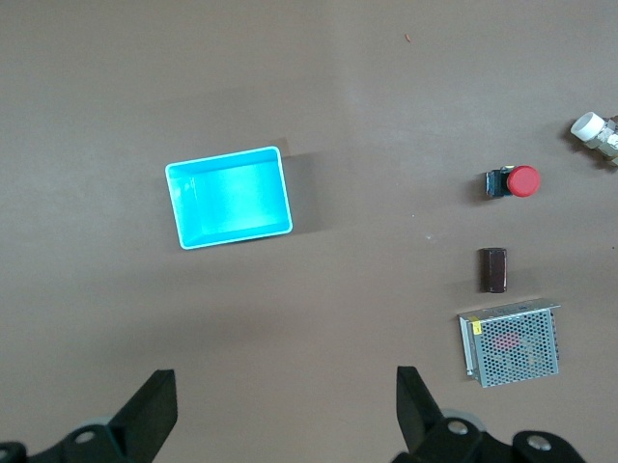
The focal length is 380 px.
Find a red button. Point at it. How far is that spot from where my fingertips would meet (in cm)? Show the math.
Where the fingertips would meet: at (288, 377), depth ≈ 16.4 cm
Red button: at (524, 177), depth ≈ 45.1 cm
Ahead = object depth − fingertip depth = 45.1 − 16.4 = 28.7 cm
Right of the fingertips ≈ 26.9 cm
Down from the fingertips ≈ -13.2 cm
Straight-line distance = √(ahead² + right² + down²) = √(28.7² + 26.9² + (-13.2)²) = 41.5 cm
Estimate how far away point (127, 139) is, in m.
0.524
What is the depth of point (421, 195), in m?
0.530
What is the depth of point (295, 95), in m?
0.516
